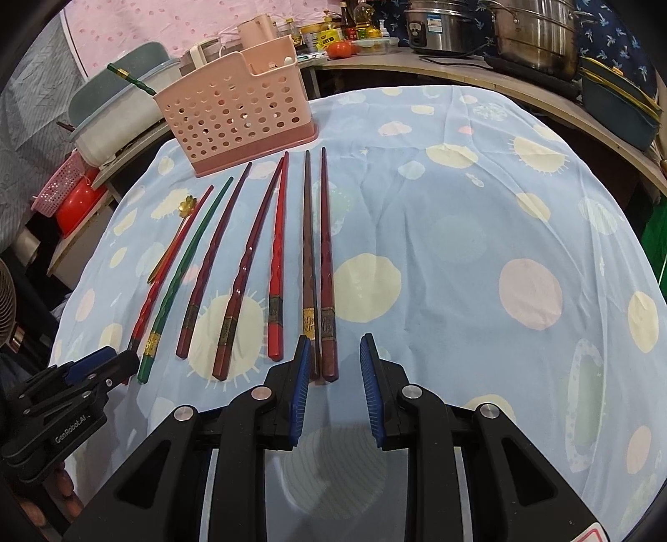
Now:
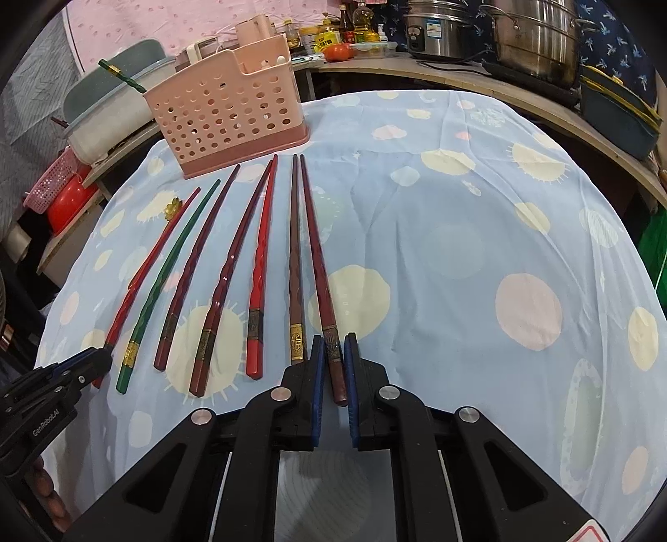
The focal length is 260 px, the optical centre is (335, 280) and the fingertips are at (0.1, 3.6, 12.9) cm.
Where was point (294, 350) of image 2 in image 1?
[307, 332]
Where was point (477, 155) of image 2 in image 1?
[479, 149]
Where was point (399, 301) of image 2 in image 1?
[410, 284]
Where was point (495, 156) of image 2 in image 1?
[497, 149]
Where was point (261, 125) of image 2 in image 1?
[271, 123]
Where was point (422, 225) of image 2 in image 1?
[428, 216]
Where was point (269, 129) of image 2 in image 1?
[278, 127]
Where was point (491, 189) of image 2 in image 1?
[493, 181]
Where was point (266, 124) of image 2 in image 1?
[275, 123]
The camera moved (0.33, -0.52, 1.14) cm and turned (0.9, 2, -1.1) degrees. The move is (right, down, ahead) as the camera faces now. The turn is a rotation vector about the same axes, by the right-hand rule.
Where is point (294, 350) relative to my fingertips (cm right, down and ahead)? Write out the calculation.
Same point in image 1: (307, 332)
Lens distortion: too large to triangulate
Depth by eye ≈ 12.7 cm
Right of the camera = (x - centre x) · depth / focal length = (294 - 335) · 12.7 / 260 = -2.0 cm
Down from the camera = (y - centre y) · depth / focal length = (350 - 280) · 12.7 / 260 = 3.4 cm
From the fingertips = (right, down, depth) - fingertips = (-2.0, 3.4, 12.7) - (0.1, 3.6, 12.9) = (-2.1, -0.2, -0.2) cm
Between the fingers? maybe
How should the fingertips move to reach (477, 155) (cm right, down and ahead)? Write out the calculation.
Same point in image 1: (479, 149)
Lens distortion: too large to triangulate
Depth by eye ≈ 20.2 cm
Right of the camera ≈ 13.7 cm
Down from the camera ≈ -12.1 cm
From the fingertips = (right, down, depth) - fingertips = (13.7, -12.1, 20.2) - (0.1, 3.6, 12.9) = (13.6, -15.7, 7.3) cm
Between the fingers? no
